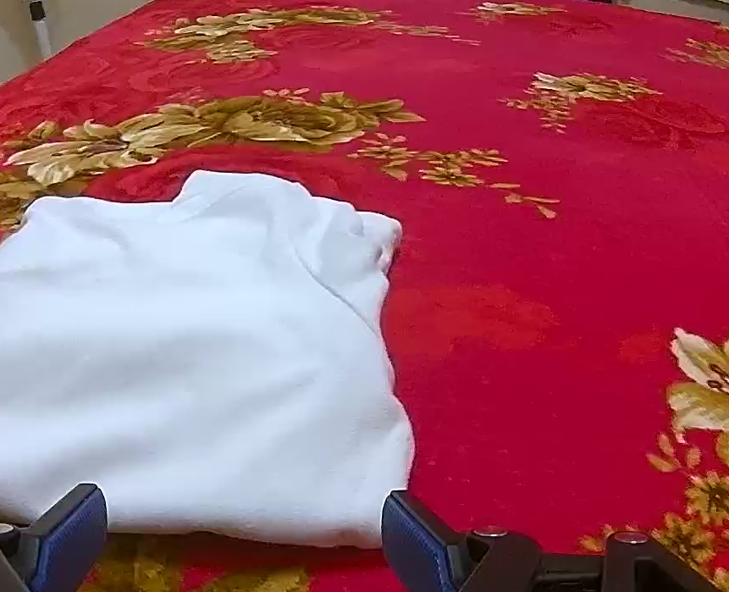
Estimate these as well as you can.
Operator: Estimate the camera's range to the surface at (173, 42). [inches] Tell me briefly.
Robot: I'd estimate 41.8 inches.
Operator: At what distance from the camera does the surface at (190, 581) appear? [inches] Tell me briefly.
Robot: The depth is 9.5 inches.
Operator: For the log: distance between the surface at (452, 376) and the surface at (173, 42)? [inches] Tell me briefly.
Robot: I'd say 37.8 inches.
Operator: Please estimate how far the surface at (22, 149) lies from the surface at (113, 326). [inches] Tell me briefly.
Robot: Roughly 19.7 inches in a straight line.
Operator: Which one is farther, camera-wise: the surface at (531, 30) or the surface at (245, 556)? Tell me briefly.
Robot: It would be the surface at (531, 30).
